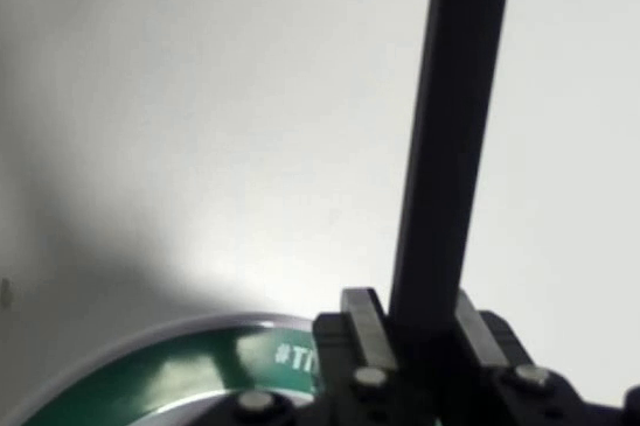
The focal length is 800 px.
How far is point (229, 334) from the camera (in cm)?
19.9
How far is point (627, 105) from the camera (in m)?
0.318
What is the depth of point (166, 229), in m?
0.243
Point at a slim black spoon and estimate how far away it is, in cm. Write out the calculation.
Location: (458, 70)
Opposite edges: (418, 81), (491, 92)
Span in the image = sqrt((491 - 418)^2 + (92 - 81)^2) = 74 px
Physical span ≈ 1.2 cm
Depth = focal length * physical span / span in the image = 800 * 1.2 / 74 = 13.0 cm
